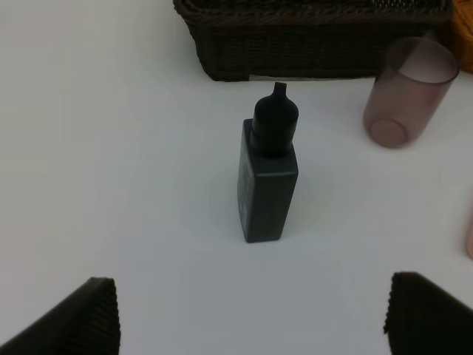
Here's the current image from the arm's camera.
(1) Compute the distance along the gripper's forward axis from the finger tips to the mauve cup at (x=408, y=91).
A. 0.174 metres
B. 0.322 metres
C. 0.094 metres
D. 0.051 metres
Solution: B. 0.322 metres
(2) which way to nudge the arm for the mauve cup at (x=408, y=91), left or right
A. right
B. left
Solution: A. right
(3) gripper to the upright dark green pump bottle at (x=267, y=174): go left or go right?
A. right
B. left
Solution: A. right
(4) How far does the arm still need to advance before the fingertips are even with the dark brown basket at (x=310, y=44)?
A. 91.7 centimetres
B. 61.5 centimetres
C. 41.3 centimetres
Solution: C. 41.3 centimetres
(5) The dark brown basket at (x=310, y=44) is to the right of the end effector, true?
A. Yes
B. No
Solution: A. Yes
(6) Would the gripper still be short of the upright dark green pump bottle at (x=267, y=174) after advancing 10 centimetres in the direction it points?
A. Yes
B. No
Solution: A. Yes
